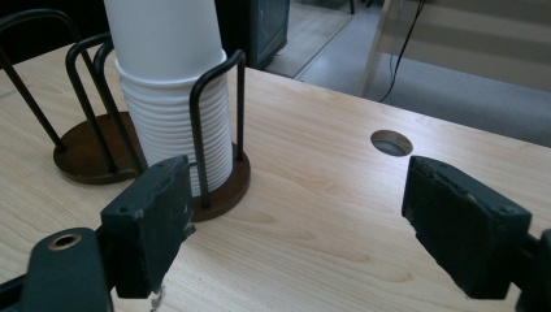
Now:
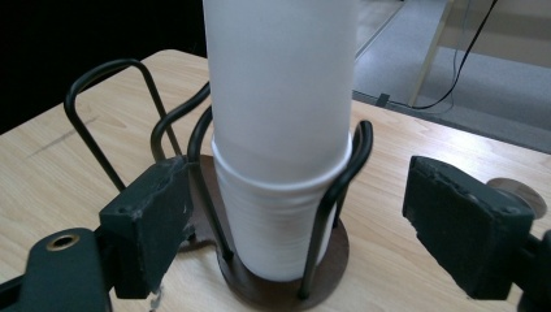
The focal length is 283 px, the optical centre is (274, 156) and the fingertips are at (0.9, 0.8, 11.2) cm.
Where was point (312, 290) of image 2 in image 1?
[213, 202]
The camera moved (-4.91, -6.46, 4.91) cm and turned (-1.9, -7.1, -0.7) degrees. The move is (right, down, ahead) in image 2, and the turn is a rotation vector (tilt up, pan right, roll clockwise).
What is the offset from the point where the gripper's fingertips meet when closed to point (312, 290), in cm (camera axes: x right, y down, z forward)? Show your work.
In image 1: (213, 202)
Lens distortion: small
Without the rotation = (213, 202) rotated by (1.9, 7.1, 0.7) degrees = (249, 191)
Parallax in y = 191 - 290 = -99 px
Pixels from centre = 191 - 156 = 35 px
Depth = (focal length * move down - pixels from centre * move ahead) / parallax = (283 * (-6.46) - 35 * 4.91) / (-99) = (-1828.18 - 171.85) / (-99) = -2000.03 / (-99) = 20.2 cm
Right of the camera = (x - centre x) * depth / focal length = (312 - 274) * 20.2 / 283 = 2.7 cm
Down from the camera = (y - centre y) * depth / focal length = (290 - 156) * 20.2 / 283 = 9.6 cm
From the fingertips = (right, down, depth) - fingertips = (2.7, 9.6, 20.2) - (0.9, 0.8, 11.2) = (1.8, 8.8, 9.0) cm
Between the fingers? no
